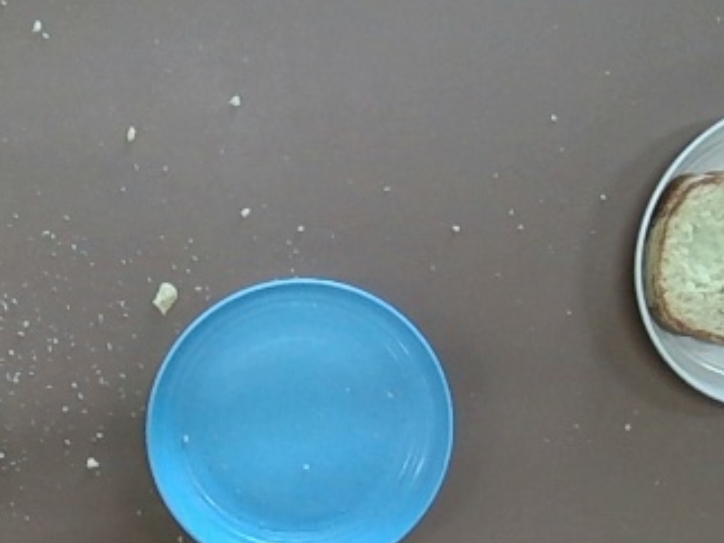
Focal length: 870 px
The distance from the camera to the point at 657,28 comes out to 60.1 centimeters.
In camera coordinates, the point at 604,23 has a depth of 59.5 centimeters.
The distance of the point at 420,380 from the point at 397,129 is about 16.1 centimeters.
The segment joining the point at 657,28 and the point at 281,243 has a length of 27.3 centimeters.
